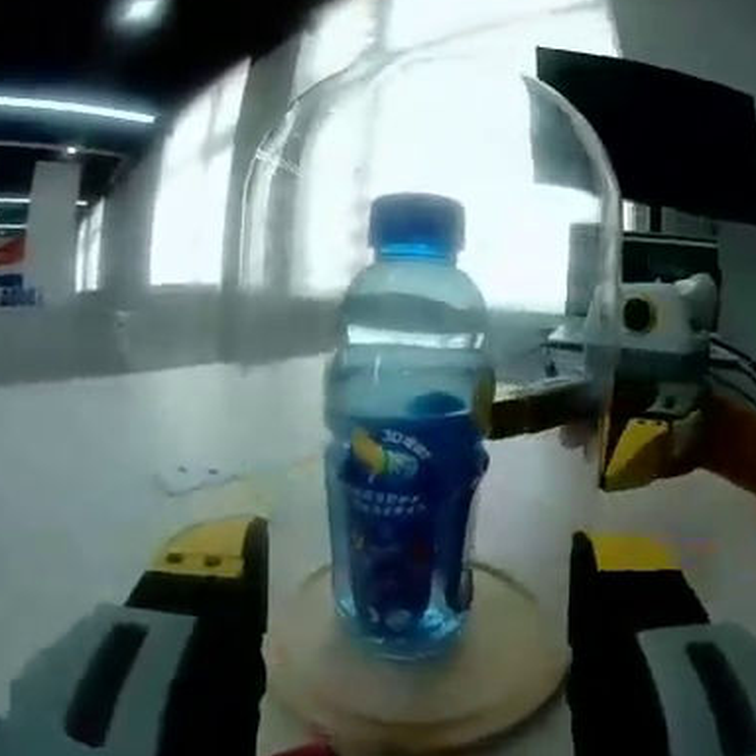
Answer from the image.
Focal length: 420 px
**Question:** Any idea which is longer in real life, the blue cap at (424,225) or the bottle?
1: the bottle 2: the blue cap
**Answer:** 1

**Question:** Going by the image alone, is the dark monitor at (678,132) on the right or the left of the blue cap at (424,225)?
1: right 2: left
**Answer:** 1

**Question:** Quick one: in the image, is the dark monitor right of the bottle or left of it?
1: right 2: left
**Answer:** 1

